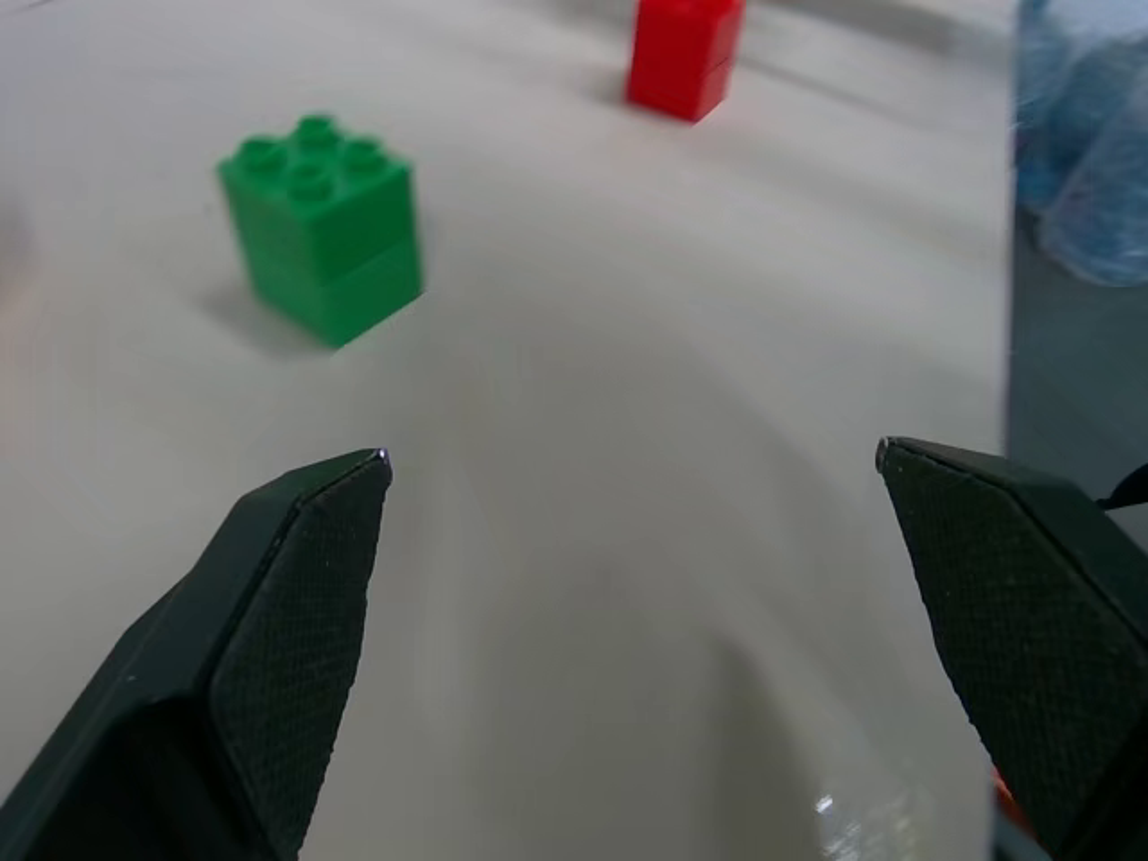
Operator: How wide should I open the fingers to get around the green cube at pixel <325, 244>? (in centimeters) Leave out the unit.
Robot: 5
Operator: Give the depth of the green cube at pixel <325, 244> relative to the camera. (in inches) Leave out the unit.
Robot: 6
